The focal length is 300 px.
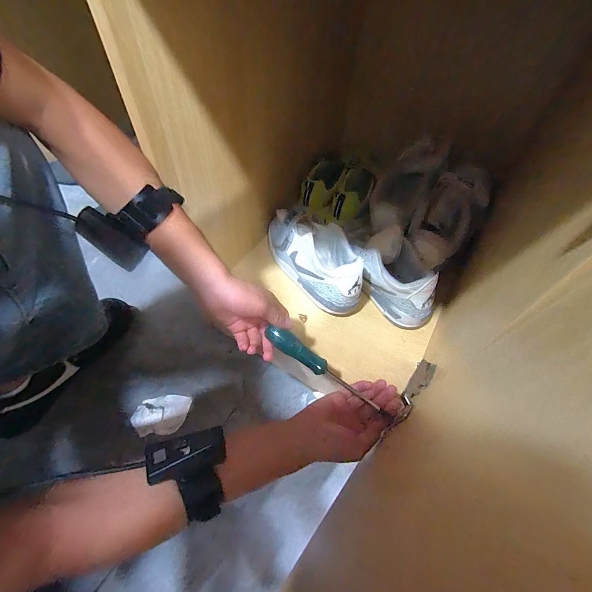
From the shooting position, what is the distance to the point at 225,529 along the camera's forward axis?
422 millimetres

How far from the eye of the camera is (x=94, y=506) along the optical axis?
25.7 centimetres

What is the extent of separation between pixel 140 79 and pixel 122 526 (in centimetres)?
40.9

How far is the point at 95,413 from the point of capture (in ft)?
1.735

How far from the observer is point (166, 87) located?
31.2 centimetres

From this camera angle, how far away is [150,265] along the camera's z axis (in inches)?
25.57

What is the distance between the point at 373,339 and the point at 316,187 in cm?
34.3

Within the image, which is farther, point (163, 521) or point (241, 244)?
point (241, 244)

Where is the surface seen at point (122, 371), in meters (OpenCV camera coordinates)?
(-0.328, 0.142, 0.565)

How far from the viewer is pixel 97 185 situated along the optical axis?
12.77 inches

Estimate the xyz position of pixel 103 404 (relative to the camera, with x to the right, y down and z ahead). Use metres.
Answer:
(-0.346, 0.195, 0.537)

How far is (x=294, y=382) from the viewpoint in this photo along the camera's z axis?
1.844 ft

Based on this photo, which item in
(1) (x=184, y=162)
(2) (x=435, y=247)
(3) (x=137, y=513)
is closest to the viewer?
(3) (x=137, y=513)

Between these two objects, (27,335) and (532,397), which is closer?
(27,335)

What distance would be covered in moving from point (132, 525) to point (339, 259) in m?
0.445

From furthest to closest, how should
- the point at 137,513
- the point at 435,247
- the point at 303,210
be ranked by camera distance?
the point at 303,210, the point at 435,247, the point at 137,513

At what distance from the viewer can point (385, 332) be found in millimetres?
525

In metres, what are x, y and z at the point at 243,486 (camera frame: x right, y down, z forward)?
(-0.057, 0.206, 0.323)

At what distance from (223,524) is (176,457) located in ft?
0.771

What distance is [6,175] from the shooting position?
274mm

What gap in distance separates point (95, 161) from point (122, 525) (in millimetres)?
342

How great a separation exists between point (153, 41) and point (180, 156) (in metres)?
0.113
